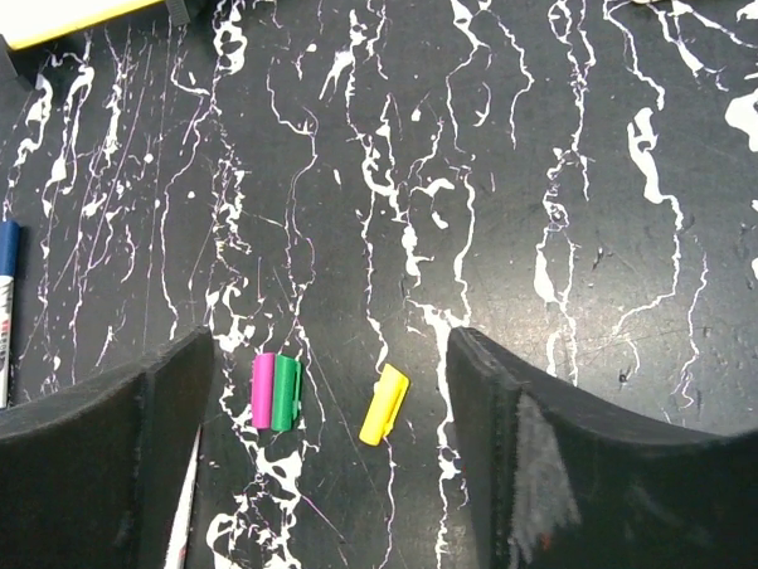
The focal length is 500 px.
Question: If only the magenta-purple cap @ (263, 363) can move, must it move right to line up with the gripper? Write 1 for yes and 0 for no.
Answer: 1

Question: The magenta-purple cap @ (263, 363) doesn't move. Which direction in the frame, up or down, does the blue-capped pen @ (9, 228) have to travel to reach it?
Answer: down

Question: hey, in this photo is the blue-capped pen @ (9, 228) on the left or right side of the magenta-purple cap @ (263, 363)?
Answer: left

